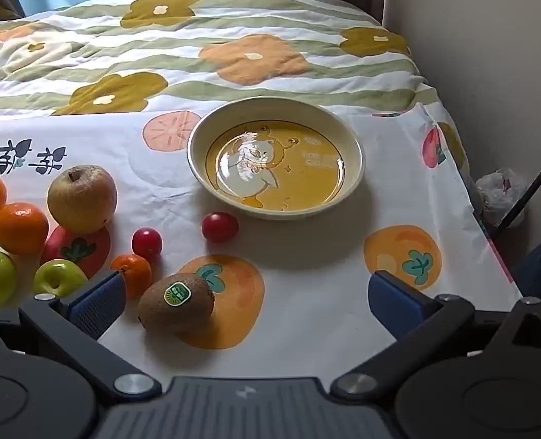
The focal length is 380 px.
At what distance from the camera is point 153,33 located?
3.368ft

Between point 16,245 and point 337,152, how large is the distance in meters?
0.379

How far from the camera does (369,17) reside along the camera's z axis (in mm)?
1232

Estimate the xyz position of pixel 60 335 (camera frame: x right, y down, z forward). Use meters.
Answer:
(-0.043, 0.025, 0.068)

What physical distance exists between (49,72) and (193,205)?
2.762 feet

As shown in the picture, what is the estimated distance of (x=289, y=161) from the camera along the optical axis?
1.460ft

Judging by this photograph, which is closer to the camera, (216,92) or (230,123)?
(230,123)

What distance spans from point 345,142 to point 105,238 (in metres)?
0.298

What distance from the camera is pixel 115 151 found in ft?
1.461

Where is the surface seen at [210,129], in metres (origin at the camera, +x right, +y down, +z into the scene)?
(-0.072, -0.109, 0.447)

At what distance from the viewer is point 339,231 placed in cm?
39.4

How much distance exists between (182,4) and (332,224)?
3.639 ft

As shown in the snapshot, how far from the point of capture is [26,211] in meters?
0.322

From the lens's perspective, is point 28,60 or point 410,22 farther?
point 410,22

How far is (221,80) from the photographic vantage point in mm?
869

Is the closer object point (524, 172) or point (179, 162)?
point (179, 162)

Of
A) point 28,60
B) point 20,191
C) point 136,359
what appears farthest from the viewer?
point 28,60

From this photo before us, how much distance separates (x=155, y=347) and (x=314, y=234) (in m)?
0.192

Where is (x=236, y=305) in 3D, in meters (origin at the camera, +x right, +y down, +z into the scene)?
(-0.030, 0.077, 0.335)

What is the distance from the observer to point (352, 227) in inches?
15.65

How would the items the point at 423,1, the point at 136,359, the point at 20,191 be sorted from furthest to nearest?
the point at 423,1 → the point at 20,191 → the point at 136,359

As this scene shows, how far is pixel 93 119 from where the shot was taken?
484 millimetres

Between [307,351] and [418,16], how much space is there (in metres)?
1.302
